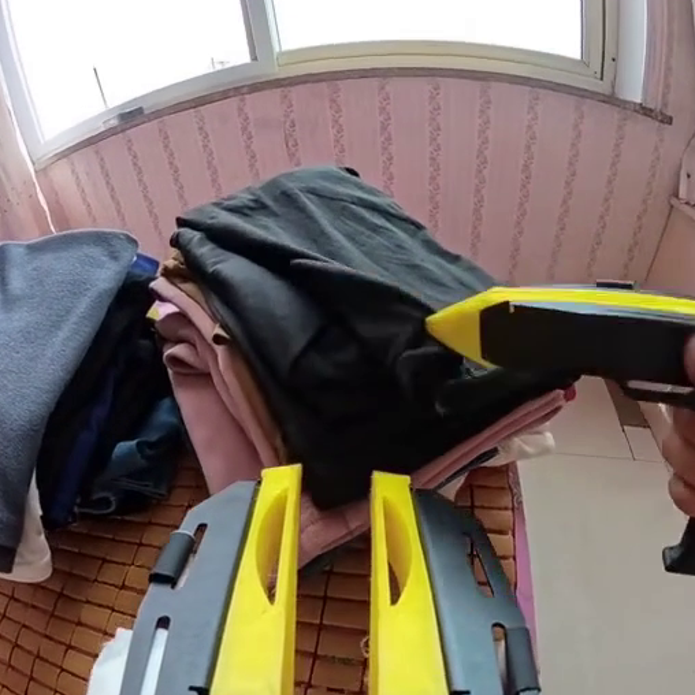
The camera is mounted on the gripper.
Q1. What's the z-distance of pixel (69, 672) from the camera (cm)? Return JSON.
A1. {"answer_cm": 21.5}

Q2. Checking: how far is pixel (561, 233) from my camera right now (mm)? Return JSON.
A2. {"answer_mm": 1134}

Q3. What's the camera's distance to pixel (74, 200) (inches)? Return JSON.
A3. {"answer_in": 47.7}

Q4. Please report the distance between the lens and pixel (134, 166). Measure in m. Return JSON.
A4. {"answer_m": 1.150}

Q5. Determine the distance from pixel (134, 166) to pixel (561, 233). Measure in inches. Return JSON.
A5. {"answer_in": 54.0}

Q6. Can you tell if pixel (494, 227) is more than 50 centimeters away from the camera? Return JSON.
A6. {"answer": true}

